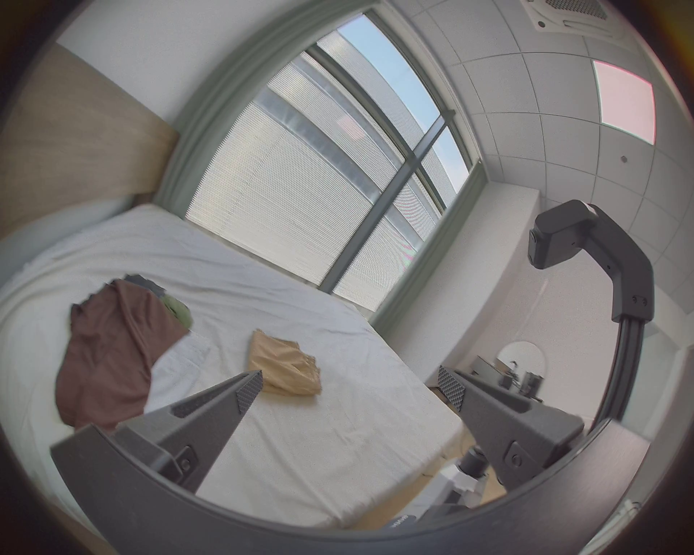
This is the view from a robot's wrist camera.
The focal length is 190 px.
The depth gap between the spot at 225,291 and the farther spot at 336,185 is 0.82 metres.
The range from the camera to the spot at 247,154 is 1.09 metres.
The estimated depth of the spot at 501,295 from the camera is 1.98 metres.
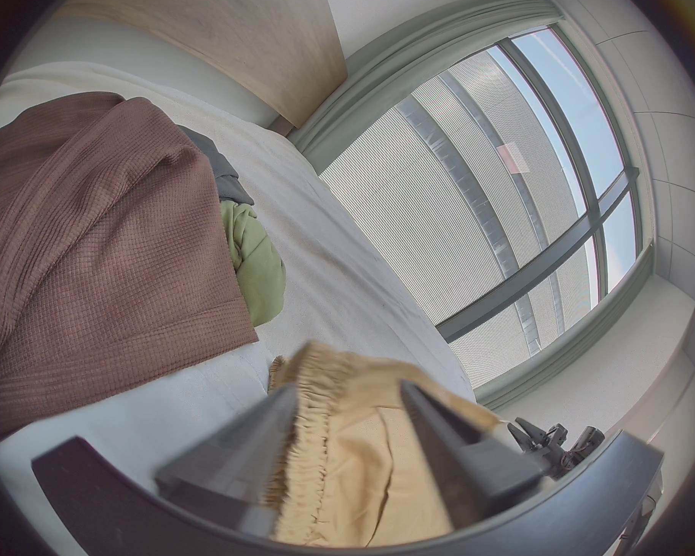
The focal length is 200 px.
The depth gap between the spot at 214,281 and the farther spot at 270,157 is 0.37 metres.
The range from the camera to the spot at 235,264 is 0.15 metres.
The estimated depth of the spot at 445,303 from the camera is 1.32 metres.
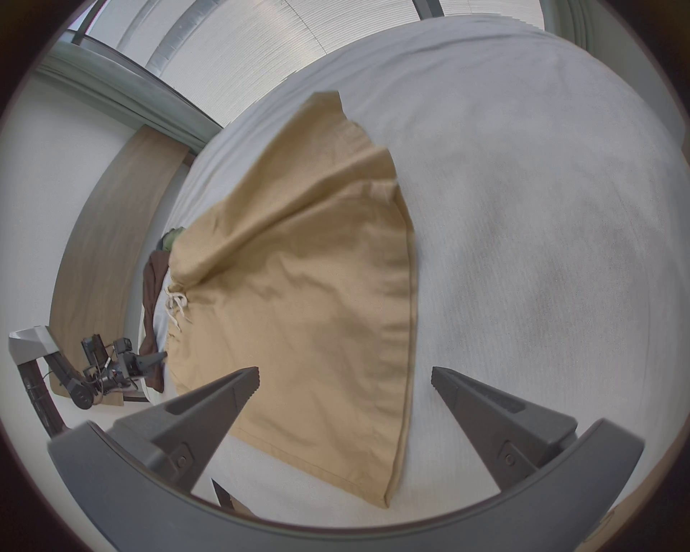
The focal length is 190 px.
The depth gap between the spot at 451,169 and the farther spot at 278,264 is 0.05 metres.
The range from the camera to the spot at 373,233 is 0.14 metres.
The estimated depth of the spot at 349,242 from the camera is 0.15 metres.
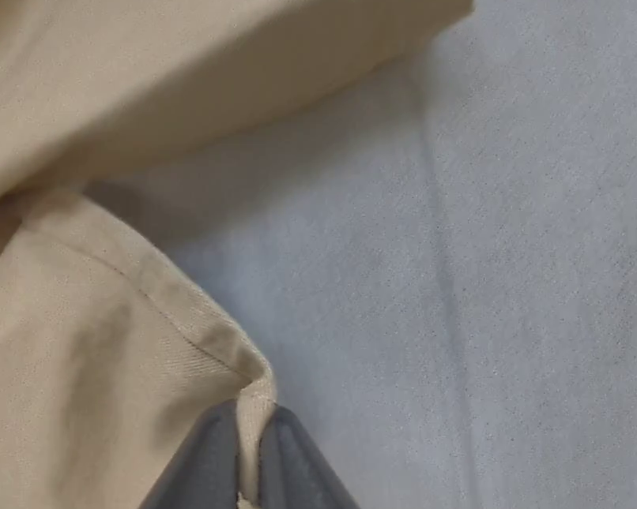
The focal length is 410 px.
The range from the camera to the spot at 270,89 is 0.10 metres.
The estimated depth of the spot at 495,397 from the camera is 0.11 metres.
